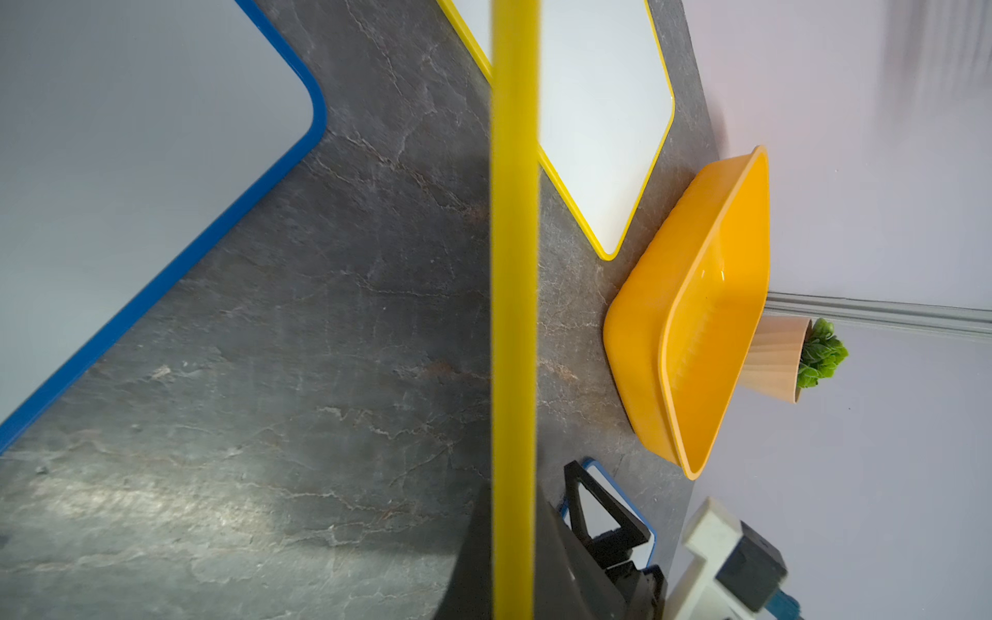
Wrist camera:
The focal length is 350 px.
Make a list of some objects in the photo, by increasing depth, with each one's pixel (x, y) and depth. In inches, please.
blue-edged white board: [599, 522]; 12.5 in
yellow plastic bin: [678, 333]; 19.4 in
potted green plant: [787, 356]; 21.0 in

